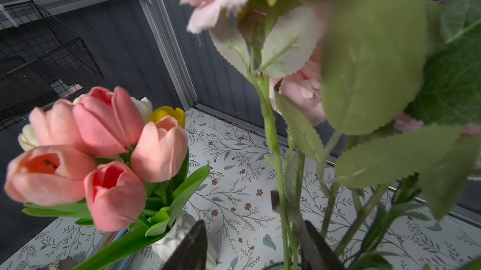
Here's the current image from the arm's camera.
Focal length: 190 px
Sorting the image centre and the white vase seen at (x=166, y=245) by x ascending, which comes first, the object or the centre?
the object

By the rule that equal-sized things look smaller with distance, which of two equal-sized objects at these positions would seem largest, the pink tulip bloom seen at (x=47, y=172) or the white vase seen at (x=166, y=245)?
the pink tulip bloom

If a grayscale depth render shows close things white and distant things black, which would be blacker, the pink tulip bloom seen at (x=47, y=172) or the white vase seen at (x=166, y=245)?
the white vase

